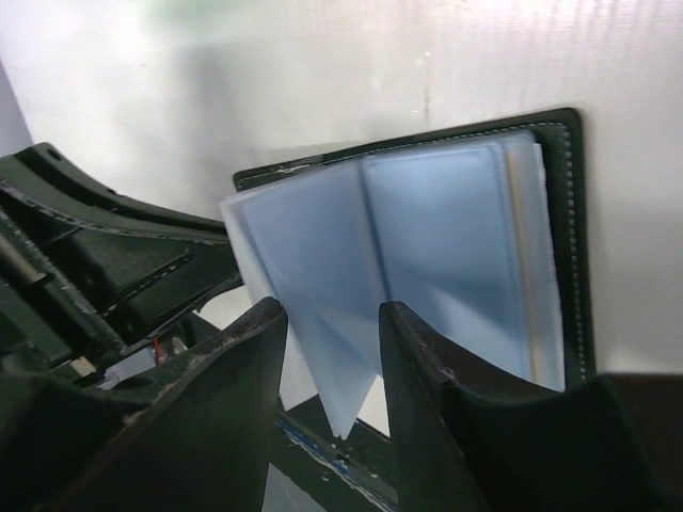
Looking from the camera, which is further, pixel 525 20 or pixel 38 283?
pixel 38 283

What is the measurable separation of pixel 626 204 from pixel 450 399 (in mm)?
94

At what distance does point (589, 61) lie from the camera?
0.111 m

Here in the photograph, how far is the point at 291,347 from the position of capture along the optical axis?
15.9cm

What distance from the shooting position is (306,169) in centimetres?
19.8

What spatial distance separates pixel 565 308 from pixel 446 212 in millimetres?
50

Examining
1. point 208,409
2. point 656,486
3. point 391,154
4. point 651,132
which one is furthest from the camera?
point 391,154

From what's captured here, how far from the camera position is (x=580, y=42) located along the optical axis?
11.1 centimetres

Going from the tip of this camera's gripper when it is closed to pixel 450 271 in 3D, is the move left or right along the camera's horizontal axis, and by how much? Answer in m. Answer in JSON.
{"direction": "right", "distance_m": 0.041}

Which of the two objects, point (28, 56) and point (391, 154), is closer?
point (391, 154)

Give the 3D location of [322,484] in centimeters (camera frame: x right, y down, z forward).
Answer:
(-1.9, 18.0, 32.6)

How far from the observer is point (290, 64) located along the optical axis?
18.1cm

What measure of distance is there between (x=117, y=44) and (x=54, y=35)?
0.117 m

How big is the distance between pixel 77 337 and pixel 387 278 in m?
0.141

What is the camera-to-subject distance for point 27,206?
0.550ft

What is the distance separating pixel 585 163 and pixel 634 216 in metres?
0.020

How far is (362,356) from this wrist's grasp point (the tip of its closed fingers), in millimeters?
37

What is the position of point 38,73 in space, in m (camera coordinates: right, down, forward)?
(-0.303, -0.181, 0.394)

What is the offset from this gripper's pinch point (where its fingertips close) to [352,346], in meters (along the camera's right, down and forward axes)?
(0.005, 0.018, 0.022)

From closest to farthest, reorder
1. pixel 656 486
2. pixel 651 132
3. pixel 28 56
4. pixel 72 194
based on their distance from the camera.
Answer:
pixel 656 486
pixel 651 132
pixel 72 194
pixel 28 56

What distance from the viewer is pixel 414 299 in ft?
0.562

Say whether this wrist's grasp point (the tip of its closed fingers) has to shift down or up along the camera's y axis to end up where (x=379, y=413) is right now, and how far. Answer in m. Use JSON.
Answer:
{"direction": "down", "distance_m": 0.073}

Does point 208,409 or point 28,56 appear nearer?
point 208,409

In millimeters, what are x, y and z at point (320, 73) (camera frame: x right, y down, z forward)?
(-11, -78, 172)

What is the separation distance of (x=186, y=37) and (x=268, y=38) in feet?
0.226

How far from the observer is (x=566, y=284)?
134mm

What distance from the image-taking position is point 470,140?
0.450 feet
